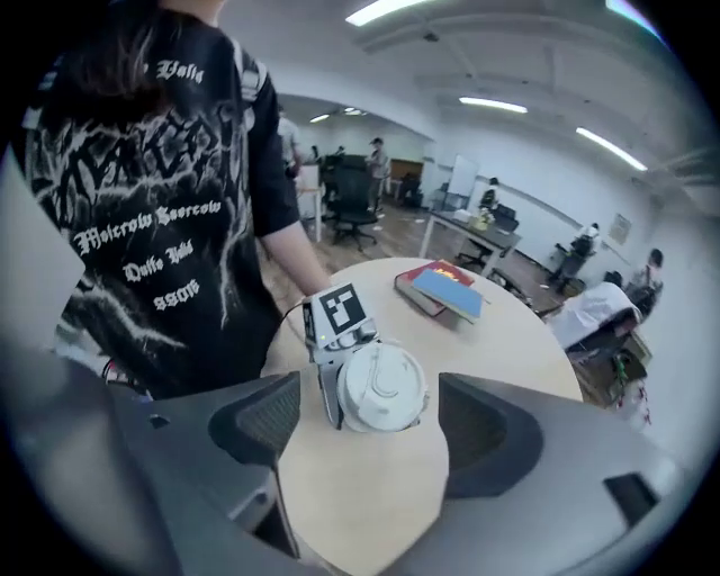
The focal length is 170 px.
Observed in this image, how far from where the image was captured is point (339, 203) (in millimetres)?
2192

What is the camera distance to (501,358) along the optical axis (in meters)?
0.397

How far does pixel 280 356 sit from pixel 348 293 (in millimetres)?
253

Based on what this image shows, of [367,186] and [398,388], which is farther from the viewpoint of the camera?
[367,186]

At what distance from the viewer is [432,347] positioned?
1.356ft

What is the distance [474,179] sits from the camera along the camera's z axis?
12.024ft

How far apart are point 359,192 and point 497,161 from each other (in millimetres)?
4048

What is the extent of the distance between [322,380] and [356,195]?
247.2cm

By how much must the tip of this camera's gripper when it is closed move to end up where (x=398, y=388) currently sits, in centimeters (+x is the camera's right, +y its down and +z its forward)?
(4.0, 3.8, 3.7)

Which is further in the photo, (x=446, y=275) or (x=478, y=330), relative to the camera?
(x=446, y=275)

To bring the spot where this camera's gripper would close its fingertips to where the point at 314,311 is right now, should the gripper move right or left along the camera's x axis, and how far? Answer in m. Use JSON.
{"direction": "left", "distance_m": 0.049}

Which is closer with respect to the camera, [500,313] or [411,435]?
[411,435]

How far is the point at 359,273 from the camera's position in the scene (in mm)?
617

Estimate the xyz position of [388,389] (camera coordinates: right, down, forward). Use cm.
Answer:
(2.3, 9.0, 14.0)

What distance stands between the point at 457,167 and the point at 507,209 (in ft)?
5.868

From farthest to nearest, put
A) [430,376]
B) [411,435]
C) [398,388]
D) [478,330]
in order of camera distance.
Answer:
[478,330] > [430,376] > [411,435] > [398,388]

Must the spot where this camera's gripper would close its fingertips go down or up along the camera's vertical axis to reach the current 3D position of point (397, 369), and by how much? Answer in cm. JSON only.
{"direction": "down", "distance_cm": 2.5}

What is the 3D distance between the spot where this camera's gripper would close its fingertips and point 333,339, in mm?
98

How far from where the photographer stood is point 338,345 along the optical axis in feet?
0.713

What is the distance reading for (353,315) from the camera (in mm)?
218

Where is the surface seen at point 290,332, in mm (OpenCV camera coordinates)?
(-179, 104, 395)

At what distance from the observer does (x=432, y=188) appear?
4788 millimetres

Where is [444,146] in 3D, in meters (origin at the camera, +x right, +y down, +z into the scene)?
(2.444, -4.293, 3.886)

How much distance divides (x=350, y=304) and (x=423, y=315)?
0.346 metres

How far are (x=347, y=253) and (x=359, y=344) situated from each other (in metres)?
2.079

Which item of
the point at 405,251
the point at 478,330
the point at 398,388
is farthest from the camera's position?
the point at 405,251

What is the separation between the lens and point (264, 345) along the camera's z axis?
33.3 centimetres
